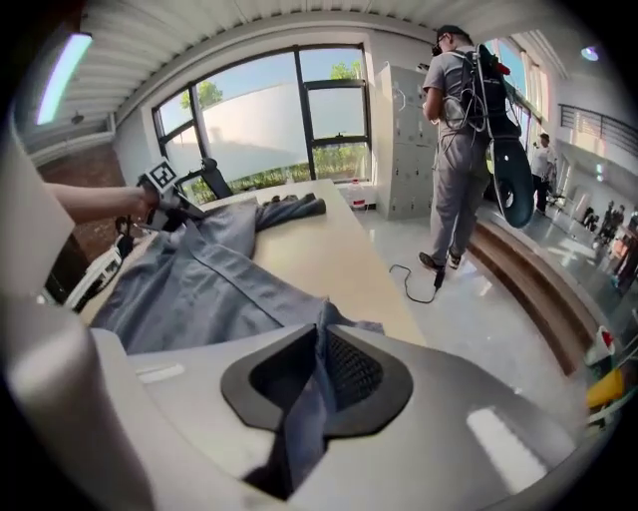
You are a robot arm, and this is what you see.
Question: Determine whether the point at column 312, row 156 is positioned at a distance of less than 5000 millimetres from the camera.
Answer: yes

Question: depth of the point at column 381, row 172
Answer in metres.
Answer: 1.767 metres

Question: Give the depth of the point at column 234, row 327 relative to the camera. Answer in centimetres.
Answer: 14.7 centimetres

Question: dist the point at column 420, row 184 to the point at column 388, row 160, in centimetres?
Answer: 50.9 centimetres

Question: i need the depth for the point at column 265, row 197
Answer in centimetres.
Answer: 60.9 centimetres

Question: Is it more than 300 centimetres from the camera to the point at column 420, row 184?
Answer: no

